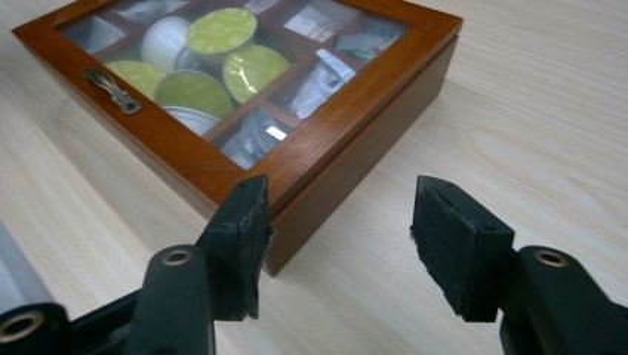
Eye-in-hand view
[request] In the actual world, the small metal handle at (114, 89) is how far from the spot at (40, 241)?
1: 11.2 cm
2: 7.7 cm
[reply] 1
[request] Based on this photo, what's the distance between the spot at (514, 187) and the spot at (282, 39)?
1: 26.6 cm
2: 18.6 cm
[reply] 2
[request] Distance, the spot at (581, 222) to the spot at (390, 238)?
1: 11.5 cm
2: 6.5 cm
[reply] 1
